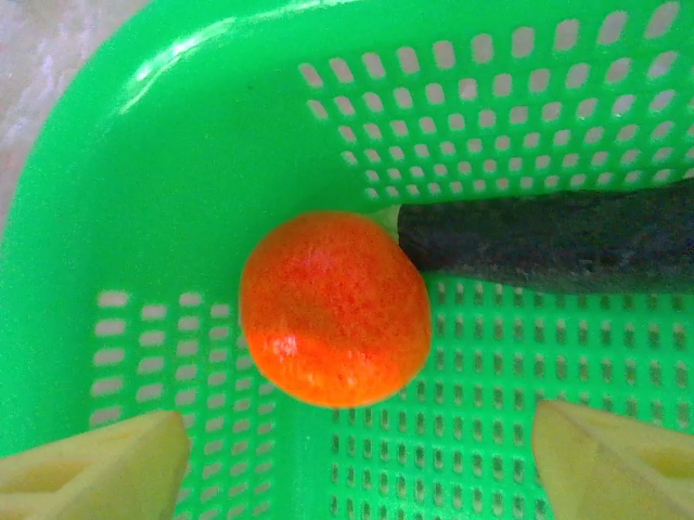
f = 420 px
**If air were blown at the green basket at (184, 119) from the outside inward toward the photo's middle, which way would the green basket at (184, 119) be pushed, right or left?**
right

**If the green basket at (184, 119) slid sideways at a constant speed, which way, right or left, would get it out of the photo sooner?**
left

